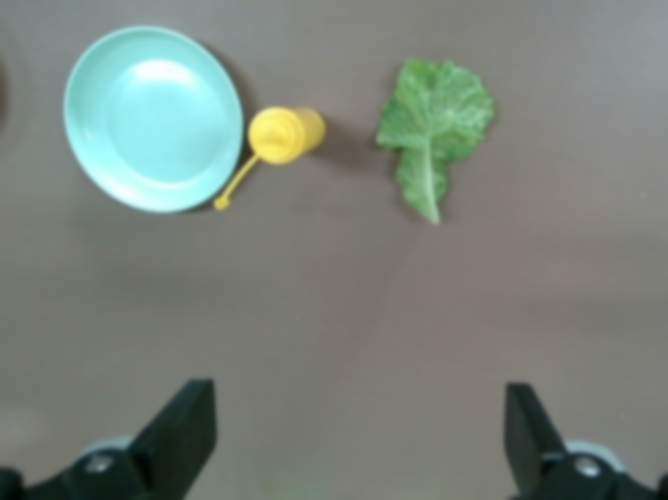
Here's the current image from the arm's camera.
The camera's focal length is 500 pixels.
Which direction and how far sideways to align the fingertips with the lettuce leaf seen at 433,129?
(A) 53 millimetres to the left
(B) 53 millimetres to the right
B

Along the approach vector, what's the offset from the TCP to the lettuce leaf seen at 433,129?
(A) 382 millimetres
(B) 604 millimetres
A

